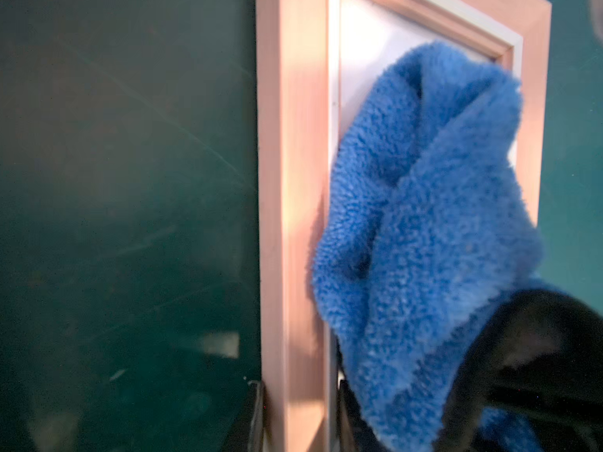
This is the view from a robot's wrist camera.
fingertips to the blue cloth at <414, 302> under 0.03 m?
no
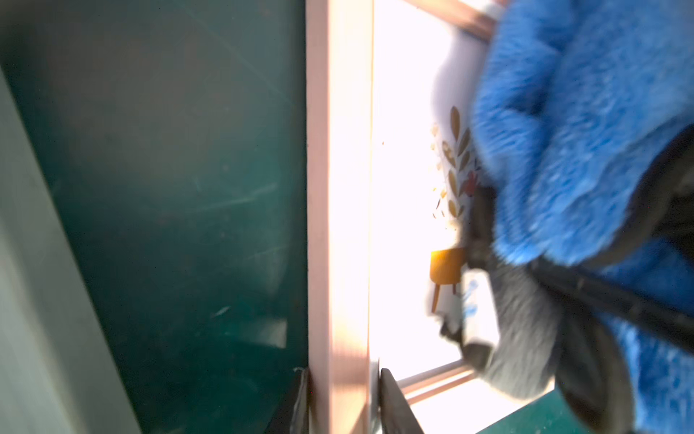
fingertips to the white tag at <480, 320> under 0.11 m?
yes
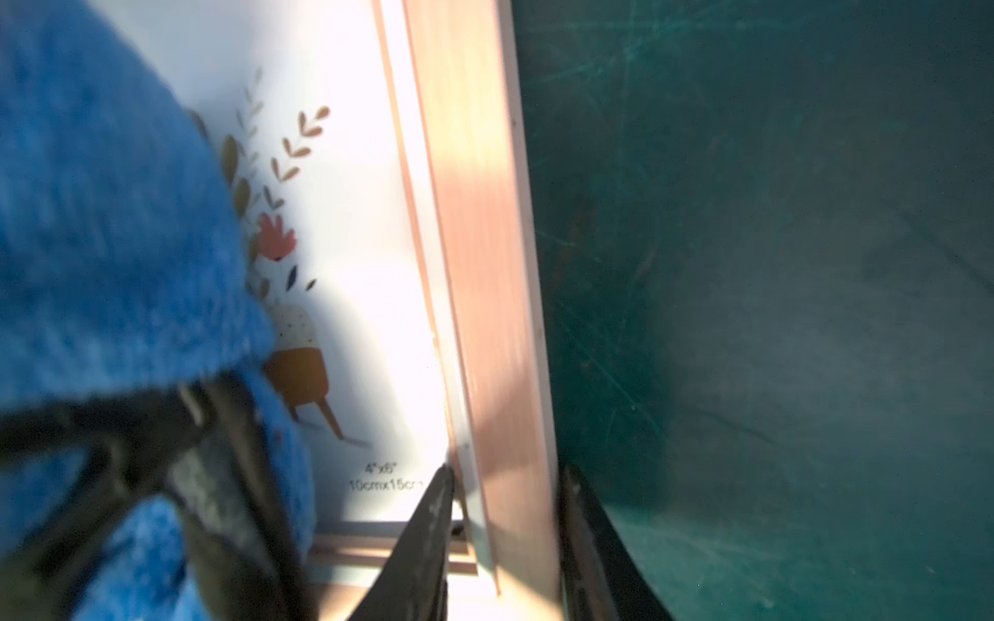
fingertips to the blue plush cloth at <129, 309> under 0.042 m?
no
